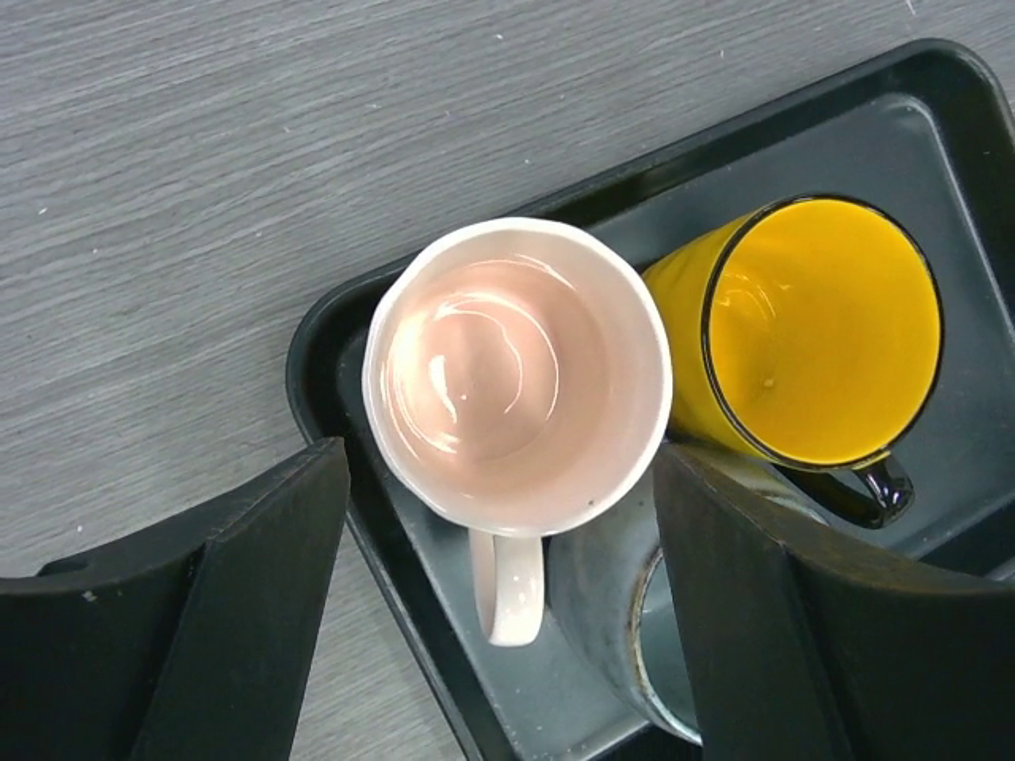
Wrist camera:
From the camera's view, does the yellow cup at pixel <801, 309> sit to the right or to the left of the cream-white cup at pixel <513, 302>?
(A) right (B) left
(A) right

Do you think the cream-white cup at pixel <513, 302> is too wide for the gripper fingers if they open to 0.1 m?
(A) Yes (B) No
(B) No

